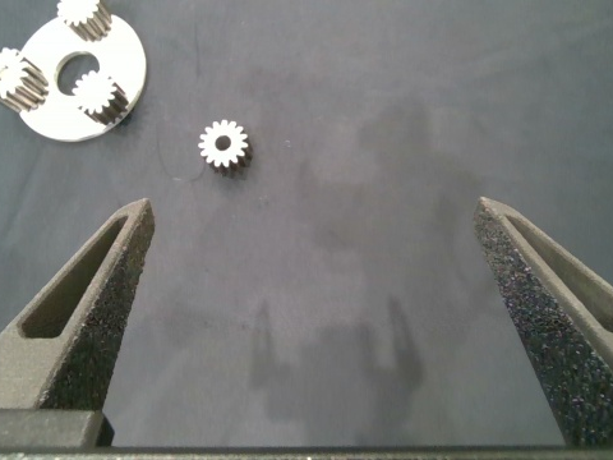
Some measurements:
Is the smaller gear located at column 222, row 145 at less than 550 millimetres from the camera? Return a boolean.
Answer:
true
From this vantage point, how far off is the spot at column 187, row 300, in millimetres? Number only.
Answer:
346
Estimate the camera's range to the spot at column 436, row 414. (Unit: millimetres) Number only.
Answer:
318
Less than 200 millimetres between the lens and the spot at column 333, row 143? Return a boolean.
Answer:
false
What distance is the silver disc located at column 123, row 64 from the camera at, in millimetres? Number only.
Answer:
384
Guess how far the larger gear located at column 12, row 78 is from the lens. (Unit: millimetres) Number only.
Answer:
353
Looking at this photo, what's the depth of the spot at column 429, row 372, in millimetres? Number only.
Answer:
324
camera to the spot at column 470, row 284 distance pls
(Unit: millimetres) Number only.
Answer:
335
